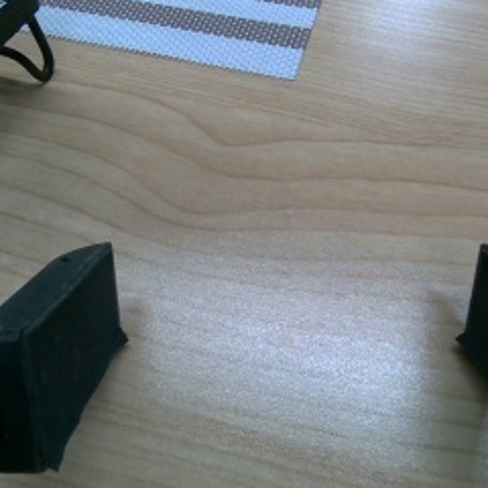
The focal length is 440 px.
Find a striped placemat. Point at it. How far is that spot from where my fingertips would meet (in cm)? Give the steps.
Where the fingertips would meet: at (288, 277), depth ≈ 11.2 cm
Striped placemat: at (234, 35), depth ≈ 15.0 cm
Ahead = object depth - fingertip depth = 15.0 - 11.2 = 3.8 cm
Right of the fingertips ≈ -1.5 cm
Down from the fingertips ≈ -8.0 cm
Distance = sqrt(ahead^2 + right^2 + down^2) = sqrt(3.8^2 + (-1.5)^2 + (-8.0)^2) = 9.0 cm
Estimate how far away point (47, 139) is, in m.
0.129
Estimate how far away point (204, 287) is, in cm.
10.7
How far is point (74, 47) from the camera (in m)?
0.148
